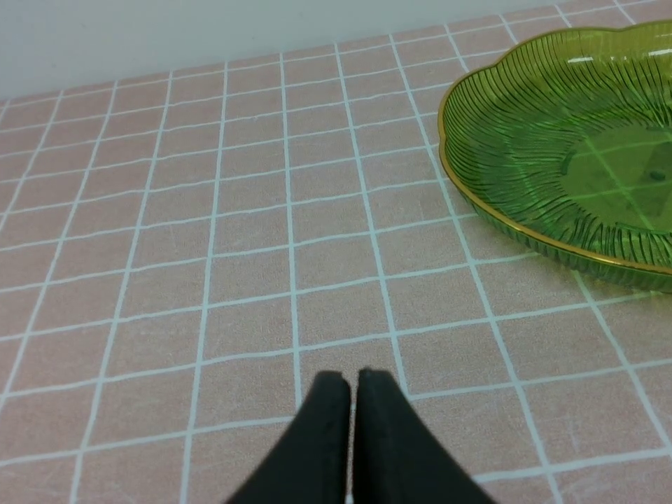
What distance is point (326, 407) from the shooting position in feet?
0.32

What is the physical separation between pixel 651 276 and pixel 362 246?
14.8cm

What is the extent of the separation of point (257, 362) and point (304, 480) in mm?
225

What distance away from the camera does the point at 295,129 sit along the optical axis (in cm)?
45.4

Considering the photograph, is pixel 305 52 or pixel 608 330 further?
pixel 305 52

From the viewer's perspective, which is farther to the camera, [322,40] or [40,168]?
[322,40]

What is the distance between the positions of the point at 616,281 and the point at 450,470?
0.24 meters

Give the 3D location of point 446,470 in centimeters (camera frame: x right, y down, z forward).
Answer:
(1.4, 2.8, 8.0)

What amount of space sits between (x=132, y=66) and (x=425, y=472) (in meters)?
0.53

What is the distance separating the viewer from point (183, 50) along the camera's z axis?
0.54m

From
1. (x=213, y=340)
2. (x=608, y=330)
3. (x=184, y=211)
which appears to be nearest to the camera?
(x=608, y=330)

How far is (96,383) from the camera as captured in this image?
0.990 ft

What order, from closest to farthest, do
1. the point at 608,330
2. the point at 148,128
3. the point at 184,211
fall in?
the point at 608,330 < the point at 184,211 < the point at 148,128

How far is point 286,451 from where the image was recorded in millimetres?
86

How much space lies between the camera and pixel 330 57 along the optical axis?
53.5cm

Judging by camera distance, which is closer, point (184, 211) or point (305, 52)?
point (184, 211)

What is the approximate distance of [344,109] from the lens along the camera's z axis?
466mm

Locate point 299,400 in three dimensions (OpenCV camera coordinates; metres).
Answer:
(-0.016, 0.066, 0.280)

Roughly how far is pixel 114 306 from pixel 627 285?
257 mm

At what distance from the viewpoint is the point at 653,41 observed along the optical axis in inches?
15.56

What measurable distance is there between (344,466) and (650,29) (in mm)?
400

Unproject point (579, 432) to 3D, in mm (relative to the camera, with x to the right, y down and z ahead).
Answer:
(97, 72, 252)

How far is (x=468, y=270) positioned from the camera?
0.33 metres
